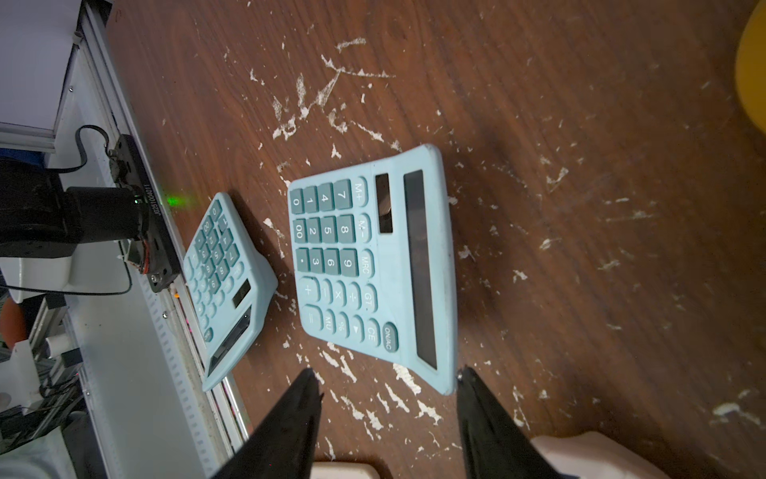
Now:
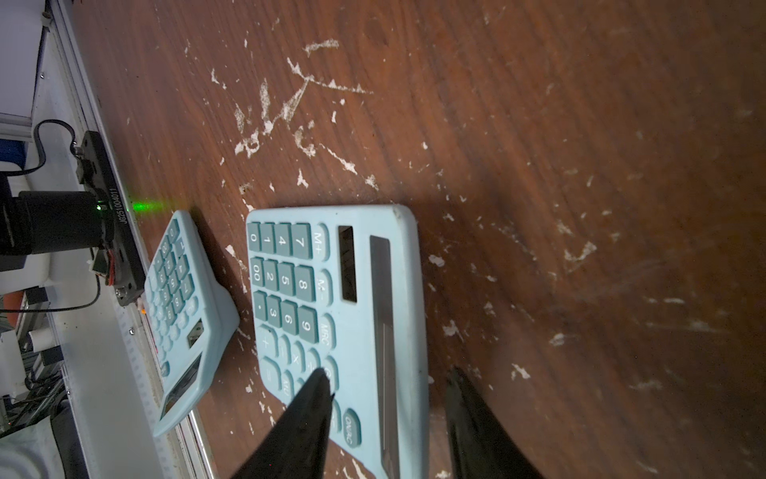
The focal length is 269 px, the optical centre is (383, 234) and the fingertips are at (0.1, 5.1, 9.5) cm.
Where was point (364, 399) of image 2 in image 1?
[401, 309]
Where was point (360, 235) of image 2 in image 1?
[395, 178]
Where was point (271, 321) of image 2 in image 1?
[314, 269]
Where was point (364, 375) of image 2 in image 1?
[401, 291]
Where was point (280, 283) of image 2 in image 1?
[322, 234]
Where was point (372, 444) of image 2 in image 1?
[408, 343]
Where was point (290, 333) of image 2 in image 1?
[332, 274]
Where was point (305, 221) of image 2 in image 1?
[345, 178]
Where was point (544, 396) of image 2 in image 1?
[538, 290]
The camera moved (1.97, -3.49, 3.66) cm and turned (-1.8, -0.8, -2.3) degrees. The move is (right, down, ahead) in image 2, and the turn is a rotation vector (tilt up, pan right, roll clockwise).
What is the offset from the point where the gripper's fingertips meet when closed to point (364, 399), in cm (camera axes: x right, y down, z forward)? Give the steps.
Match in image 1: (401, 309)
Lens distortion: small
Without the rotation = (401, 309) rotated by (1.8, 0.8, 2.3) degrees = (402, 301)
Shift in y = 301 − 399 = -98 px
Pixels from centre = 301 − 234 = 67 px
Depth = (focal length × move down − pixels from centre × move ahead) ÷ shift = (269 × (-3.49) − 67 × 3.66) ÷ (-98) = (-938.81 − 245.22) ÷ (-98) = -1184.03 ÷ (-98) = 12.1 cm
Right of the camera ≈ -0.8 cm
Down from the camera ≈ 7.0 cm
From the fingertips = (right, down, depth) − fingertips = (-0.8, 7.0, 12.1) − (0.1, 5.1, 9.5) = (-0.9, 1.9, 2.6) cm
Would closing now pinch that exact spot? no
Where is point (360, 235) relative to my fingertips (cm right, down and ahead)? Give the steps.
Match in image 1: (395, 178)
Lens distortion: small
Without the rotation = (395, 178) rotated by (1.8, 0.8, 2.3) degrees = (401, 170)
Shift in y = 170 − 235 = -65 px
Pixels from centre = 170 − 234 = -64 px
Depth = (focal length × move down − pixels from centre × move ahead) ÷ shift = (269 × (-3.49) − (-64) × 3.66) ÷ (-65) = (-938.81 − (-234.24)) ÷ (-65) = -704.57 ÷ (-65) = 10.8 cm
Right of the camera = (x − centre x) × depth ÷ focal length = (360 − 383) × 10.8 ÷ 269 = -0.9 cm
Down from the camera = (y − centre y) × depth ÷ focal length = (235 − 234) × 10.8 ÷ 269 = 0.0 cm
From the fingertips = (right, down, depth) − fingertips = (-0.9, 0.0, 10.8) − (0.1, 5.1, 9.5) = (-1.0, -5.1, 1.3) cm
Would closing now pinch that exact spot? no
